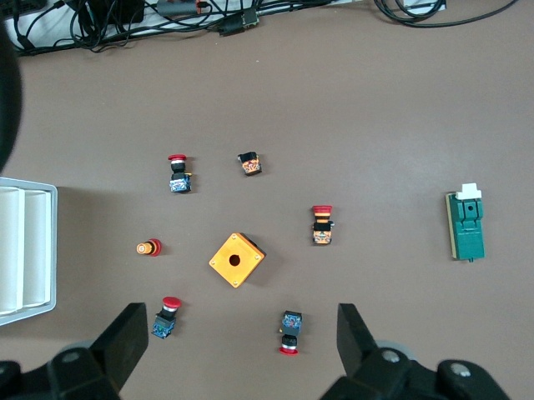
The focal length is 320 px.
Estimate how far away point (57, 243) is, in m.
0.748
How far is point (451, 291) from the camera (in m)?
0.601
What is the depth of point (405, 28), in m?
0.649
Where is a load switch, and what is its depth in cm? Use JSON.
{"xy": [465, 223], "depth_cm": 57.3}
